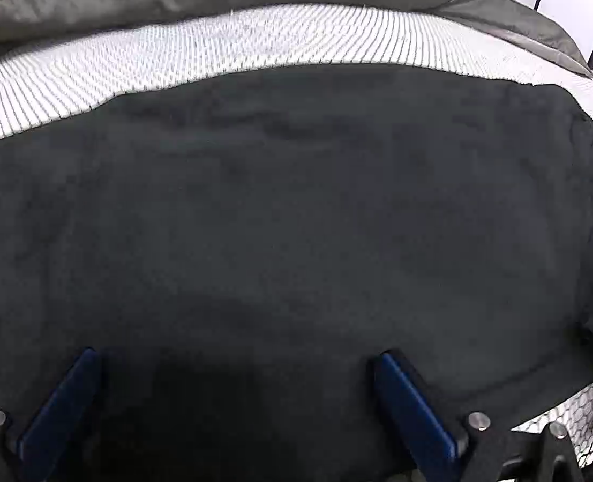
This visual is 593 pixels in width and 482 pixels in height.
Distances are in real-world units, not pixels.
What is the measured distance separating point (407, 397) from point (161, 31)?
457 millimetres

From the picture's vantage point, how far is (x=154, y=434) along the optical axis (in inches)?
4.51

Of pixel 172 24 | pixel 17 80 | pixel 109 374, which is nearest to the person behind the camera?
pixel 109 374

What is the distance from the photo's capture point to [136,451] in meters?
0.11

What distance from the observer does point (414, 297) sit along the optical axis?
0.492 ft

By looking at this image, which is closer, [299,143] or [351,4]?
[299,143]

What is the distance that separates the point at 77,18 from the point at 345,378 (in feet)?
1.71

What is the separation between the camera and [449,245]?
0.17 metres

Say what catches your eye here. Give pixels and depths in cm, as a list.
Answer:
- white mattress (193, 46): 31.7 cm

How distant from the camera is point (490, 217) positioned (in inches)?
7.17

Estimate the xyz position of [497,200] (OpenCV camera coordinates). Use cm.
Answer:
(13.6, -2.8, 19.1)

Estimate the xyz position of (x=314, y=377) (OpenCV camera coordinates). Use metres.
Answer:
(0.009, 0.060, 0.139)

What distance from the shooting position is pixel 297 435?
12.6cm

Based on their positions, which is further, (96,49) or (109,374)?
(96,49)

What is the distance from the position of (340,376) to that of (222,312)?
0.06 metres

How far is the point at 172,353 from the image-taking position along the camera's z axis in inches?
5.18

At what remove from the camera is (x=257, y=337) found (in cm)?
14.2

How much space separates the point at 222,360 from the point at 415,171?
15.2cm
